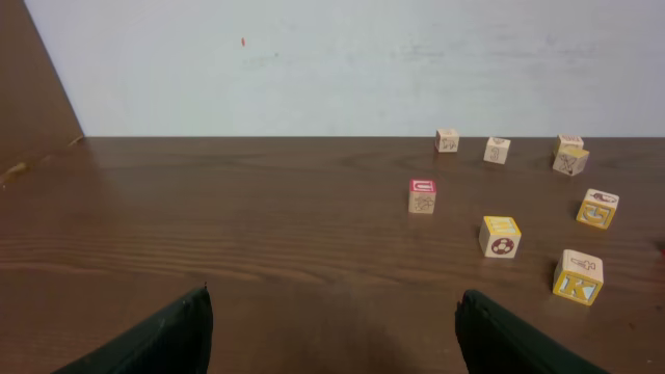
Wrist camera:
What's the minimum gripper opening that fits around the ladybird block near (500, 237)?
a: 5.9 cm
b: 3.8 cm
Answer: b: 3.8 cm
The faint-drawing cube near (578, 273) vs the small cream-white wooden ladybird cube near (497, 144), which is nearer the lens?
a: the faint-drawing cube
b: the small cream-white wooden ladybird cube
Answer: a: the faint-drawing cube
